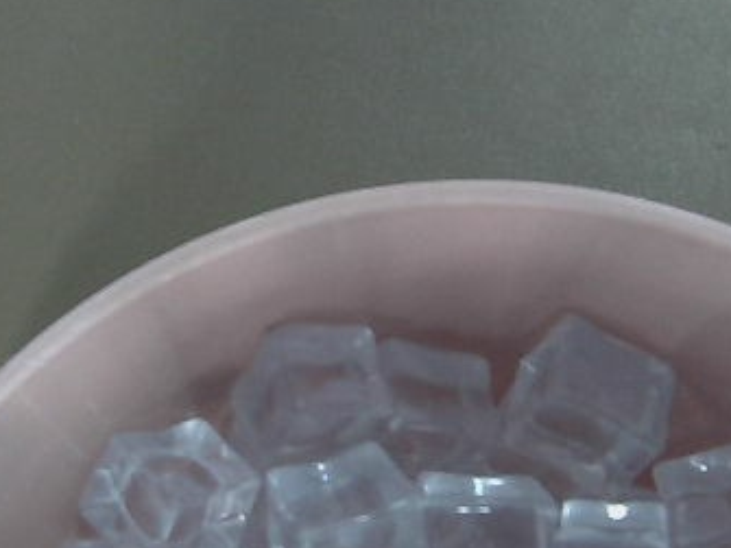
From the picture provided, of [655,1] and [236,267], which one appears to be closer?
[236,267]

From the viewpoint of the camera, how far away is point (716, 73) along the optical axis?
10.37 inches

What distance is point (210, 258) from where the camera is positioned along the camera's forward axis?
0.15m

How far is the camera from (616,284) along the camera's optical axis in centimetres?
17.4

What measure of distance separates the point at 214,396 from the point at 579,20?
0.14m

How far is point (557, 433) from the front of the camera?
190 millimetres

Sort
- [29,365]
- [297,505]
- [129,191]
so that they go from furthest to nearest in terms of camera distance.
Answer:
1. [129,191]
2. [297,505]
3. [29,365]

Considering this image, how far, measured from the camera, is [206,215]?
0.843 feet

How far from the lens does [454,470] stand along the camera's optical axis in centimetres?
19.2

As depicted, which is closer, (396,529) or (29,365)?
(29,365)

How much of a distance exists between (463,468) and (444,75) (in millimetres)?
113

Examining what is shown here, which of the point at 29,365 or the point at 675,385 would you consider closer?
the point at 29,365

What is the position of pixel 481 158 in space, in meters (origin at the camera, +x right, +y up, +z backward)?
(0.029, 0.029, -0.259)

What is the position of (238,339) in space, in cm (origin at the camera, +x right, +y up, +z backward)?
(-2.3, -1.2, -18.2)

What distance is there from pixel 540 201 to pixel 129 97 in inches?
5.76

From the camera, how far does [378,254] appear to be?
0.549ft

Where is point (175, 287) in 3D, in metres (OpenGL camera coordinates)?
(-0.029, -0.002, -0.153)

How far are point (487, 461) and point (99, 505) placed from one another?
74mm

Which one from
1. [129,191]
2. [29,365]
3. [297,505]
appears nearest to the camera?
[29,365]

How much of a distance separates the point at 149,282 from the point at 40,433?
0.03m

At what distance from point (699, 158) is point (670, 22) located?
0.119ft

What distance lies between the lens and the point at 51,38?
266 mm

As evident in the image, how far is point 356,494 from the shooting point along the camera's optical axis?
186mm
